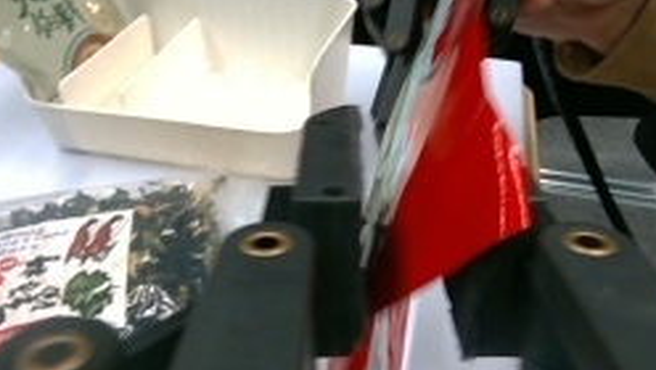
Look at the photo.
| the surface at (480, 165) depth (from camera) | 85 millimetres. |
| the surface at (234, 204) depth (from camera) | 398 millimetres. |
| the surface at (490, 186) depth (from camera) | 83 millimetres. |
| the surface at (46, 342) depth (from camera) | 65 millimetres. |
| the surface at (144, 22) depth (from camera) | 501 millimetres. |
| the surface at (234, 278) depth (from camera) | 72 millimetres. |
